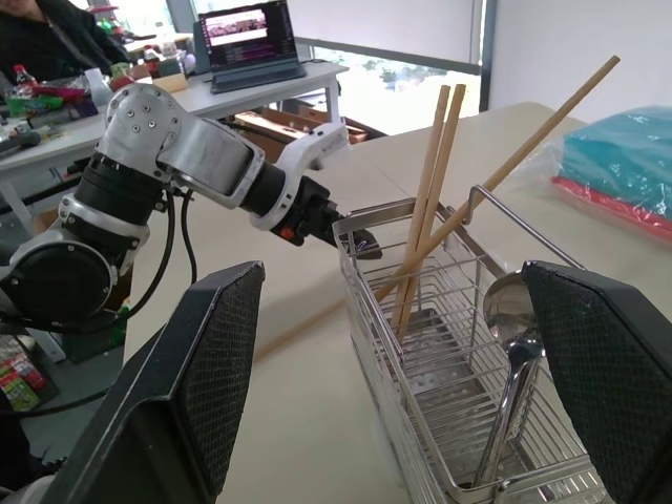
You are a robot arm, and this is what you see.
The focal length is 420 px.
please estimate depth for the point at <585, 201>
From the lens, the point at <585, 201> is about 20.7 in away.
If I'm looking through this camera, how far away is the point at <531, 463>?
The camera is separated from the point at <531, 463> by 10.7 in.
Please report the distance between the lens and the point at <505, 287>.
The camera is separated from the point at <505, 287> by 7.4 in.
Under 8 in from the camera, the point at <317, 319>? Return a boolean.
false
